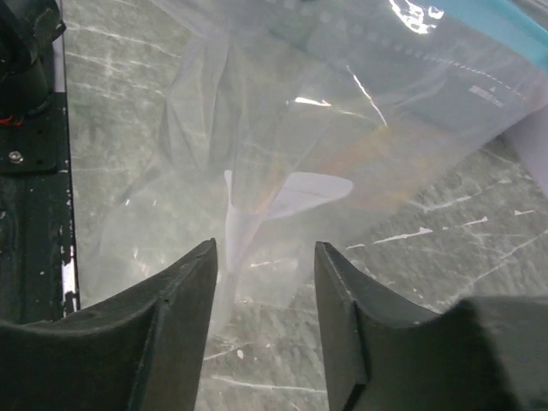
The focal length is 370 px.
Q1. Which of the point at (194, 345) and the point at (10, 282) is at the greater distance from the camera?
A1. The more distant is the point at (10, 282).

